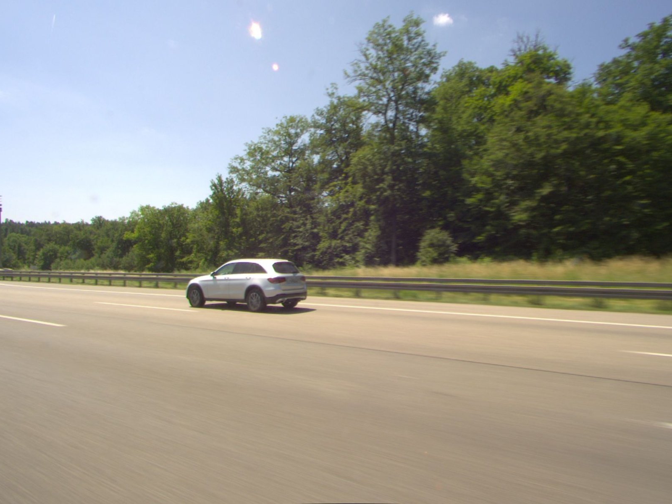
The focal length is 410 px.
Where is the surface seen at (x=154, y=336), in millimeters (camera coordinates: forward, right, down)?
(8825, -3832, 1713)

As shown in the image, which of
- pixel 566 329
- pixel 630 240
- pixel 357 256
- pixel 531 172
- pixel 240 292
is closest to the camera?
pixel 566 329

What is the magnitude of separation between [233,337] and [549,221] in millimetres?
27726

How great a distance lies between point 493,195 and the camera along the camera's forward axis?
106 feet

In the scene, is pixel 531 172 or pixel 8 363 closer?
pixel 8 363

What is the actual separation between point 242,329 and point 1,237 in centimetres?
5522

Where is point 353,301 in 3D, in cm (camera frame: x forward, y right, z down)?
(1738, 72, 202)

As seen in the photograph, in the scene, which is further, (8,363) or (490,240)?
(490,240)

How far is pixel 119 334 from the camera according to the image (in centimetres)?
910

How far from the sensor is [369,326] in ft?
33.6

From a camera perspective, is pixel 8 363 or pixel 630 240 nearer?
pixel 8 363

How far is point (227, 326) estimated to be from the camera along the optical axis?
33.6ft

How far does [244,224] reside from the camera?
72.0 metres

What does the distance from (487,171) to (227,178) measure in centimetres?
5468

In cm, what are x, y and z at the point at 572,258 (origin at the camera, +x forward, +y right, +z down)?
(2804, 1638, 41)

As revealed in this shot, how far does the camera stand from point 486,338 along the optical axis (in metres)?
8.47

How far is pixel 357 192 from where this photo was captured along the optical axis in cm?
4685

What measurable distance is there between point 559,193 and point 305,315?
82.0ft

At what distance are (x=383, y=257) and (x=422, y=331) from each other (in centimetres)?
3259

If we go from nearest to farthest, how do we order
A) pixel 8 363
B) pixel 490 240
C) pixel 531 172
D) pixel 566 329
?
pixel 8 363, pixel 566 329, pixel 531 172, pixel 490 240

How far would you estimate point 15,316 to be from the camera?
12.2 meters

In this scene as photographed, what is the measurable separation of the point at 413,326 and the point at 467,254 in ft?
91.2

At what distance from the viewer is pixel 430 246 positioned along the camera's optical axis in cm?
3490
